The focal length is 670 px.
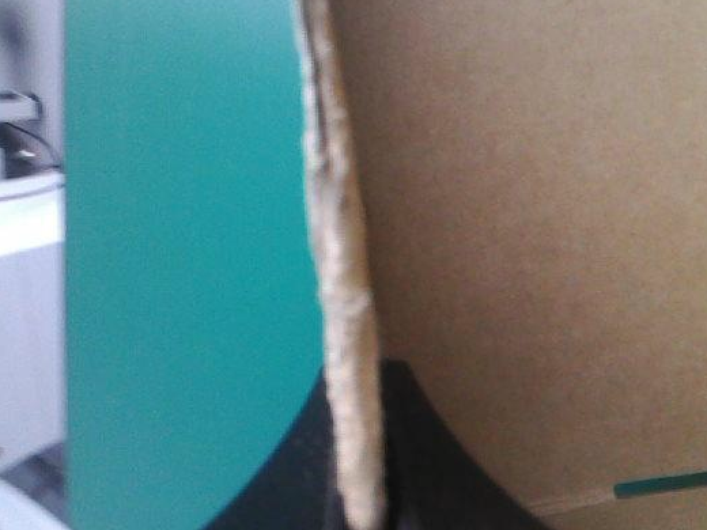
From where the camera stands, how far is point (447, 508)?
7.4 centimetres

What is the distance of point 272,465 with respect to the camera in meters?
0.09

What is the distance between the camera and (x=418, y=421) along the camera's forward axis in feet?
0.31

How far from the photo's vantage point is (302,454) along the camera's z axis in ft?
0.28

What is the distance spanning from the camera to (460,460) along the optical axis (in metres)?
0.09

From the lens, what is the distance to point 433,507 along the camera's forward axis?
0.07 metres

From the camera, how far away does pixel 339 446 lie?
3.48 inches

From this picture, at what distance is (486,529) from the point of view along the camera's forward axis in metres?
0.07
